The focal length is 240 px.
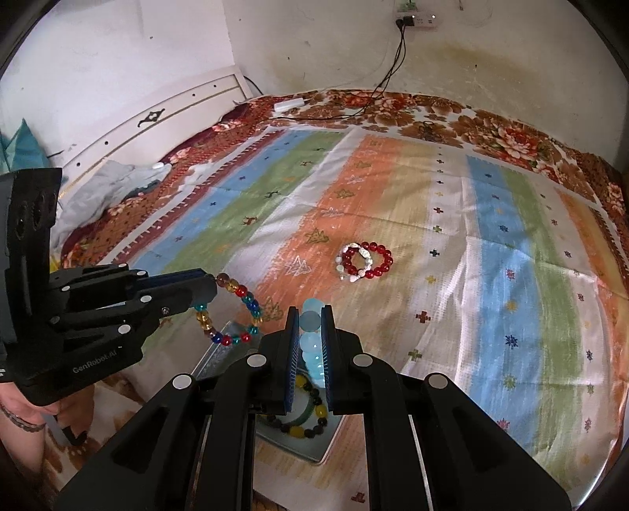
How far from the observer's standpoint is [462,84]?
65.3 centimetres

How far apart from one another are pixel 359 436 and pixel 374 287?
19.5cm

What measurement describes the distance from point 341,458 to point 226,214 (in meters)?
0.465

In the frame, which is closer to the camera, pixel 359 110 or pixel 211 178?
pixel 211 178

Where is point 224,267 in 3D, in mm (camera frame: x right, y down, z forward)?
(-143, 15, 372)

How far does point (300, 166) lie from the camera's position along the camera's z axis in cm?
58.4

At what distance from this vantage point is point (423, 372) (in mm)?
225

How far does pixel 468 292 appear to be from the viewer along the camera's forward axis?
0.290m

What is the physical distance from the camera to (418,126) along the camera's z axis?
0.711m

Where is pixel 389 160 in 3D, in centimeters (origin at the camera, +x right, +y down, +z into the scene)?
(19.4, -25.0, 56.3)

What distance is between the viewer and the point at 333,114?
0.844 meters

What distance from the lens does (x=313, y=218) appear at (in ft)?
1.426

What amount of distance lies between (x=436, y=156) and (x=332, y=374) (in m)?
0.676

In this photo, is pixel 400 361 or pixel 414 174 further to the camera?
pixel 414 174

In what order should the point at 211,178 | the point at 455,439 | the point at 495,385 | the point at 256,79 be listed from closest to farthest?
1. the point at 455,439
2. the point at 495,385
3. the point at 211,178
4. the point at 256,79

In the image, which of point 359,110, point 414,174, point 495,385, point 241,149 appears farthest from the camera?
point 359,110

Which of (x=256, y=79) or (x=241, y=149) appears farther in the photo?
(x=256, y=79)

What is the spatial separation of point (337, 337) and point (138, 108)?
1.162 meters

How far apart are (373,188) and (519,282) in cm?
33.9

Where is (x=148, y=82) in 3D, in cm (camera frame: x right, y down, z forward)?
(-72.8, -77.2, 66.0)

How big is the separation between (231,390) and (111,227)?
717mm

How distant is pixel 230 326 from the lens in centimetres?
23.2

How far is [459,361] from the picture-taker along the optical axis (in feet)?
0.736
